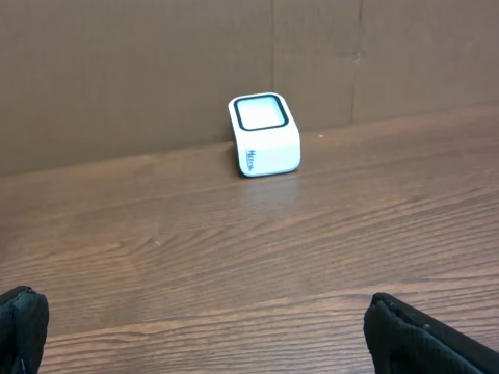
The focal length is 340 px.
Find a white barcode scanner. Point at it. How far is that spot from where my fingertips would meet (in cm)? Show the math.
Where the fingertips would meet: pixel (200, 307), depth ≈ 9.5 cm
White barcode scanner: pixel (267, 139), depth ≈ 47.0 cm
Forward = object depth − fingertip depth = 47.0 − 9.5 = 37.5 cm
Right of the fingertips ≈ 9.0 cm
Down from the fingertips ≈ -10.1 cm
Straight-line distance = √(forward² + right² + down²) = √(37.5² + 9.0² + (-10.1)²) = 39.9 cm
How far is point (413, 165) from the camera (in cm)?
45.7
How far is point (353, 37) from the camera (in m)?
0.555
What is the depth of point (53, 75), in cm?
56.4
